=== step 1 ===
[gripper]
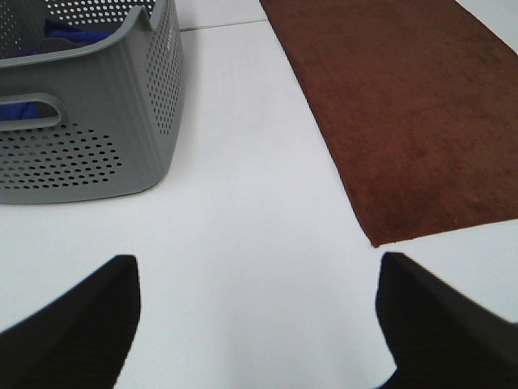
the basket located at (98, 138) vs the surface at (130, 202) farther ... the surface at (130, 202)
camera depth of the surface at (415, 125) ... 51.6 cm
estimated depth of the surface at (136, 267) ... 11.7 cm
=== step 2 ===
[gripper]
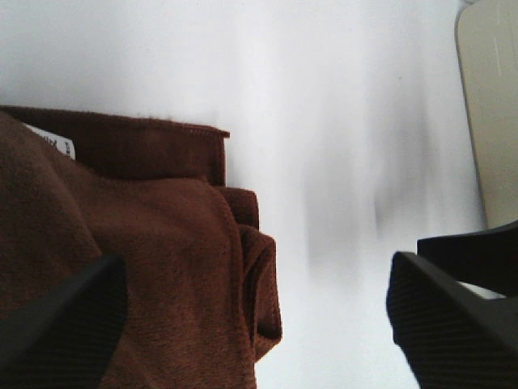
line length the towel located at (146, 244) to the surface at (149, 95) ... 9.2 cm
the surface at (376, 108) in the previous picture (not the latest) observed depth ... 54.0 cm
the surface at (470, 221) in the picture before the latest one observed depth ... 41.9 cm
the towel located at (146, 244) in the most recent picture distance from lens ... 16.4 cm
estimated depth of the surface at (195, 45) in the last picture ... 23.7 cm
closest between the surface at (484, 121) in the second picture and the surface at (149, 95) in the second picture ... the surface at (149, 95) in the second picture
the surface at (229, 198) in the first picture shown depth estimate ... 45.0 cm
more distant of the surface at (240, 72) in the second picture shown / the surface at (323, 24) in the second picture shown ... the surface at (323, 24) in the second picture shown
